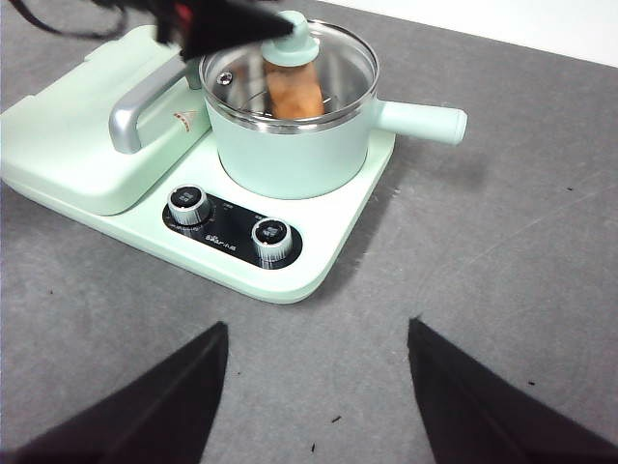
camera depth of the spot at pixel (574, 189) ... 49.5 cm
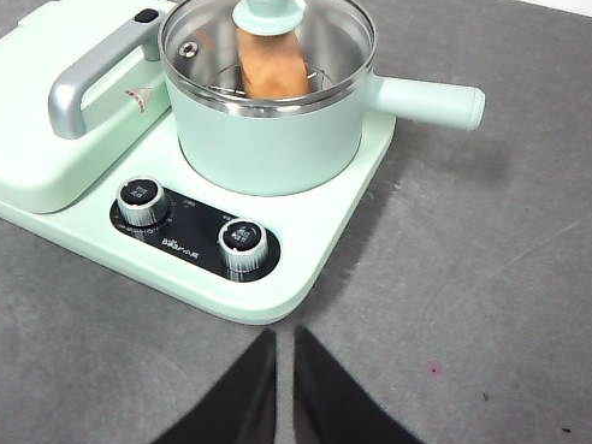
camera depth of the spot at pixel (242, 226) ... 37.2 cm
